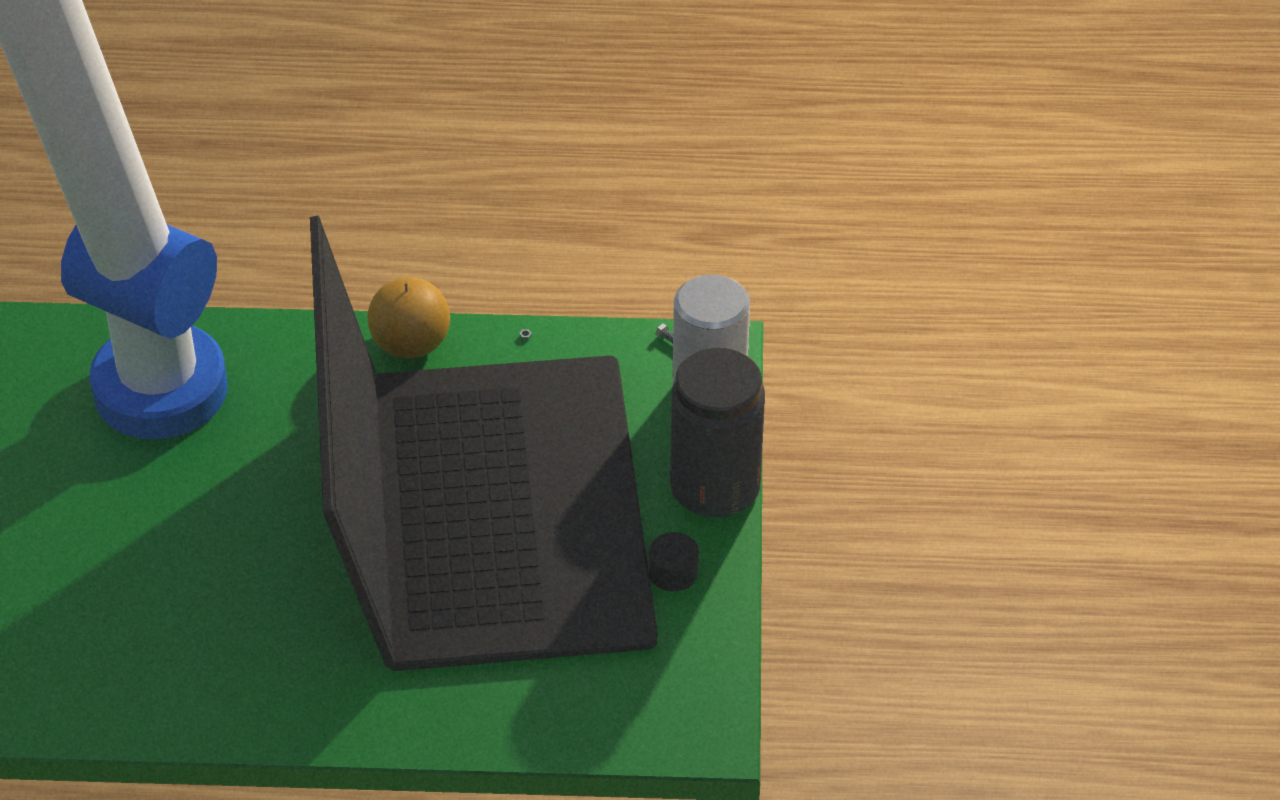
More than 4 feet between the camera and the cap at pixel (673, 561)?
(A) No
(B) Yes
B
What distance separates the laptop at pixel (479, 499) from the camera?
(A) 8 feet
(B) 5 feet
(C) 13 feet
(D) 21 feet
A
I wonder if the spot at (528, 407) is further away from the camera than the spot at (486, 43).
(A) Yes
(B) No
B
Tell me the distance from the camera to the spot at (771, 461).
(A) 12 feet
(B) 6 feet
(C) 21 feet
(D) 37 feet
A
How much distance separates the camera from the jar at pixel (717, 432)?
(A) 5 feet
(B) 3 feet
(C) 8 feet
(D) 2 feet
C
